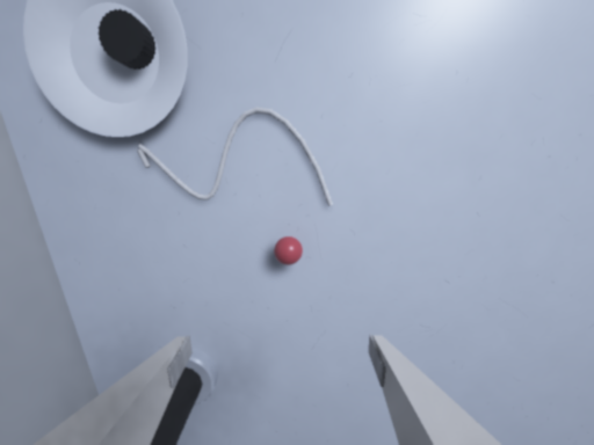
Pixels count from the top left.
horizontal and vertical end effector correction for the cap at column 127, row 39 = 18 centimetres left; 22 centimetres up
shift to point the jaws at the plate at column 99, row 78 = 23 centimetres left; 19 centimetres up
pixel column 507, row 117 left/right from fingers = 26 centimetres right
pixel column 396, row 212 horizontal side vs hand = right
fingertip-to-ball at column 288, row 250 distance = 18 centimetres
